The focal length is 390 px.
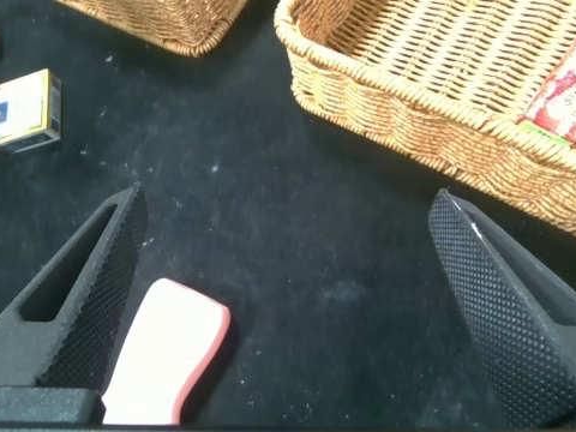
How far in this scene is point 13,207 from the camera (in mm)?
300

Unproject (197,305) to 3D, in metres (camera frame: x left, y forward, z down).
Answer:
(0.055, 0.230, 0.054)

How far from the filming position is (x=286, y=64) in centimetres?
30.0

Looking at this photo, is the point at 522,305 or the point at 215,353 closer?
the point at 522,305

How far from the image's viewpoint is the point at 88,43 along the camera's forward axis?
13.64 inches

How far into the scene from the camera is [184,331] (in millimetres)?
226

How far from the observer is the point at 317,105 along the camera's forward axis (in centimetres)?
27.2

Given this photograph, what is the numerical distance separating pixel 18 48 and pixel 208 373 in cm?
36.1

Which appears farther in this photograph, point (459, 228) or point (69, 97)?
point (69, 97)

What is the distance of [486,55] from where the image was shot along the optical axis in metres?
0.265

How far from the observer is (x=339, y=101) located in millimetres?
250

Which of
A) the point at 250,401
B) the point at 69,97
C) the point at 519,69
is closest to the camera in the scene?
the point at 250,401

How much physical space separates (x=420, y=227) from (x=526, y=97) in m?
0.105

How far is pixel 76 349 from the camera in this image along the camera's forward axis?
77mm

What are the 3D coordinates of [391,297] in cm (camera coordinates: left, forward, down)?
(-6.0, 23.3, 4.8)

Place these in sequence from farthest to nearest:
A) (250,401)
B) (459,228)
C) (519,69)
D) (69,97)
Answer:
(69,97), (519,69), (250,401), (459,228)

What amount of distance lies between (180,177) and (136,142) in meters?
0.054

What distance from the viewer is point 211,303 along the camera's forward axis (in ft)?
0.759

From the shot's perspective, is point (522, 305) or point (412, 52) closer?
point (522, 305)

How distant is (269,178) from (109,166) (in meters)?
0.131

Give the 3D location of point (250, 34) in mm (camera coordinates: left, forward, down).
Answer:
(31, 316, -148)

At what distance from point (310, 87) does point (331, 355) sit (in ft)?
0.568

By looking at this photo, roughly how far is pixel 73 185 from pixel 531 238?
318 mm
